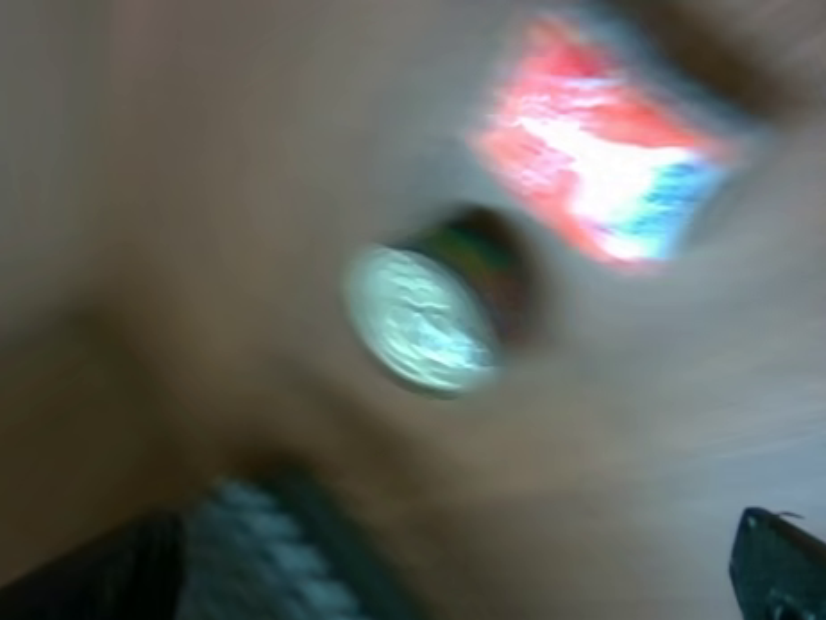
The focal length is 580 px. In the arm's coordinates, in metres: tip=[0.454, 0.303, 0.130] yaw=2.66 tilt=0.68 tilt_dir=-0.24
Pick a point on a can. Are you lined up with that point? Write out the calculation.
Can: pixel (438, 284)
Going straight down, the gripper lands at: (729, 243)
Error right in the picture ~ -0.096 m
Error up in the picture ~ -0.036 m
Picture right, in the arm's axes = (cos(yaw), sin(yaw)) = (cos(2.66), sin(2.66)) = (-0.886, 0.463)
Picture up, in the arm's axes = (-sin(yaw), cos(yaw)) = (-0.463, -0.886)
Move = error right * picture right + error up * picture up = -0.096 * (-0.886, 0.463) + (-0.036) * (-0.463, -0.886) = (0.102, -0.013) m
New position = tip + move = (0.454, 0.303) + (0.102, -0.013) = (0.556, 0.290) m
Length of the move = sqrt(0.102**2 + (-0.013)**2) = 0.103 m
Lined up (within 0.02 m)? 0.103 >= 0.02, so no
